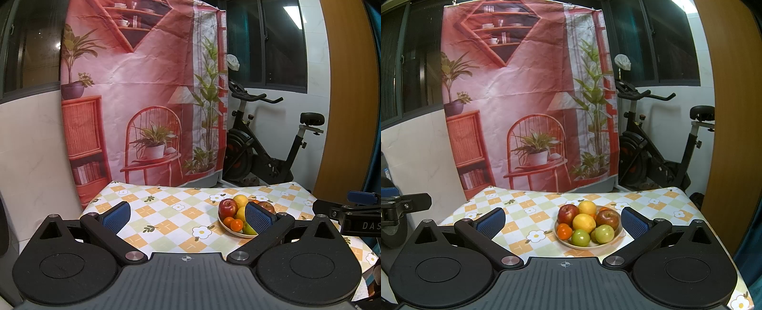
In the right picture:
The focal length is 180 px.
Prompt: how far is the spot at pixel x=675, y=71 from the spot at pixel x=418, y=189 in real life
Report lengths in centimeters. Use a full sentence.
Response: As the crow flies, the spot at pixel x=418, y=189 to the spot at pixel x=675, y=71 is 237.0 centimeters.

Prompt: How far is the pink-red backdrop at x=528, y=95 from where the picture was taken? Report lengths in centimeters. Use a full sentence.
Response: The pink-red backdrop at x=528, y=95 lies at roughly 102.1 centimeters from the camera.

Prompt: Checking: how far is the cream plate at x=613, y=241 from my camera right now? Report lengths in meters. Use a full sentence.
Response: The camera sees the cream plate at x=613, y=241 at a depth of 0.389 meters.

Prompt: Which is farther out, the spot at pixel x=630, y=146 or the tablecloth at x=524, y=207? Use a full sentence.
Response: Looking at the spot at pixel x=630, y=146 and the tablecloth at x=524, y=207, the one further back is the spot at pixel x=630, y=146.

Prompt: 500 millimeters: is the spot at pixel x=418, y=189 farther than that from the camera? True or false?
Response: True.

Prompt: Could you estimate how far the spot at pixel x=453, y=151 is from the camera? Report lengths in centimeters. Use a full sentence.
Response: Seen from the camera, the spot at pixel x=453, y=151 lies at a depth of 88.2 centimeters.

